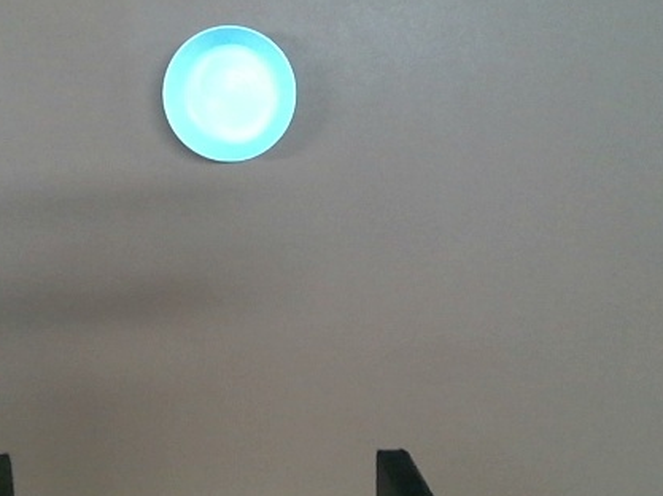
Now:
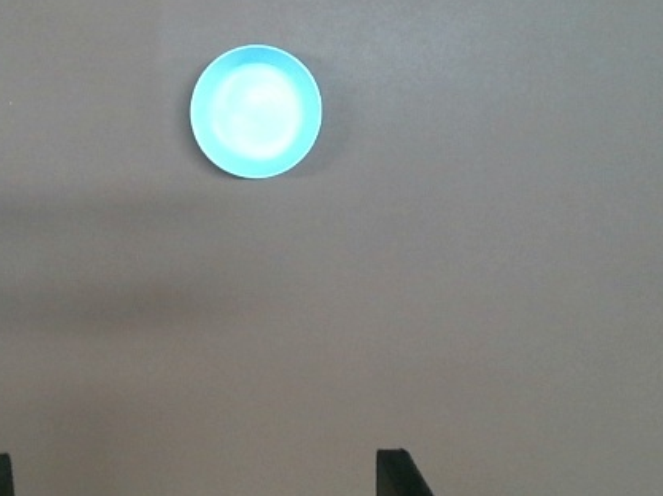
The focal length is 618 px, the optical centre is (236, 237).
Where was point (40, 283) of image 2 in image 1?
[22, 276]
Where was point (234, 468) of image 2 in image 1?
[225, 453]
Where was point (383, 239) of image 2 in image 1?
[366, 218]
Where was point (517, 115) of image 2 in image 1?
[497, 87]
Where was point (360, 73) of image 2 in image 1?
[335, 51]
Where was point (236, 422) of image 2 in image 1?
[225, 407]
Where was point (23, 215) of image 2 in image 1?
[1, 208]
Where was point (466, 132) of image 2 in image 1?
[446, 107]
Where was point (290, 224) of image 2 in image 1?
[270, 207]
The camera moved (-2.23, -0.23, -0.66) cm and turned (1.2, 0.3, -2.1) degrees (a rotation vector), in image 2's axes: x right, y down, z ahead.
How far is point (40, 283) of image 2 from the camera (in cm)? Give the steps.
Same point in image 1: (22, 276)
Lens distortion: small
With the camera's turn undone = (22, 276) rotated by (-1.2, -0.3, 2.1) degrees = (17, 281)
Shift in x = 17 - 40 = -23 px
Pixels from centre = 17 - 236 = -219 px
Depth = (focal length * move right - pixels from centre * move ahead) / shift = (618 * (-2.23) - (-219) * (-0.66)) / (-23) = (-1378.14 - 144.54) / (-23) = -1522.68 / (-23) = 66.2 cm
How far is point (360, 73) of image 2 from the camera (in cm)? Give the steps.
Same point in image 1: (335, 51)
Lens distortion: small
With the camera's turn undone = (335, 51) rotated by (-1.2, -0.3, 2.1) degrees = (338, 69)
Shift in x = 338 - 360 = -22 px
Pixels from centre = 338 - 236 = 102 px
Depth = (focal length * move right - pixels from centre * move ahead) / shift = (618 * (-2.23) - 102 * (-0.66)) / (-22) = (-1378.14 - (-67.32)) / (-22) = -1310.82 / (-22) = 59.6 cm
